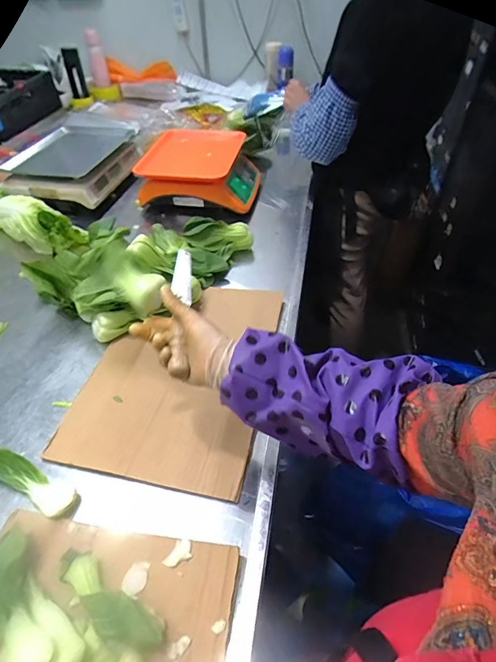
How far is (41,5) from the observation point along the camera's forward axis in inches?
55.98

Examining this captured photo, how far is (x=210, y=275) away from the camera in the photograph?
802 millimetres

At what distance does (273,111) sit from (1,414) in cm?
97.6

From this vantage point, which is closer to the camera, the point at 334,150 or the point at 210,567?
the point at 210,567

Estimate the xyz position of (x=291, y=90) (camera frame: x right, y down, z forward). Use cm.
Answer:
(11.4, -62.4, 102.5)

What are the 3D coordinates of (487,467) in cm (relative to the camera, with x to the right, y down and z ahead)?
(13.9, 7.9, 23.0)

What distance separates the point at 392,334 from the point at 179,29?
4.604 feet

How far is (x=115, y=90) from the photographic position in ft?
5.186

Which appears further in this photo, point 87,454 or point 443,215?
point 443,215

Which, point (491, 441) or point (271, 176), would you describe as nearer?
point (491, 441)

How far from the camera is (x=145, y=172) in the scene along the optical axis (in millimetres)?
926

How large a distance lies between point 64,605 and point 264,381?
1.067ft

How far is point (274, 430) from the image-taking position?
41.3 centimetres

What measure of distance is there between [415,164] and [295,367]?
1061mm

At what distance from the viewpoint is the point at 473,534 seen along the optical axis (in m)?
0.220

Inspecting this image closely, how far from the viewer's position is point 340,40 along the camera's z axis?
2.597 feet

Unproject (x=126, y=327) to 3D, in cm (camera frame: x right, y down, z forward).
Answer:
(-20.9, -0.5, 68.0)

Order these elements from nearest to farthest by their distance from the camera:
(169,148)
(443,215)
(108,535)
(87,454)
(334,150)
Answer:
(108,535), (87,454), (334,150), (169,148), (443,215)

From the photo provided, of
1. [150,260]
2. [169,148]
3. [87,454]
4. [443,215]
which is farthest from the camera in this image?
[443,215]

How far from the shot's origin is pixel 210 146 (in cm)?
100.1

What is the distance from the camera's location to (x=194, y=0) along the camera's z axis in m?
1.373

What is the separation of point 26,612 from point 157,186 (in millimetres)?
839

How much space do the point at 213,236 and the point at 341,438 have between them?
0.588 m
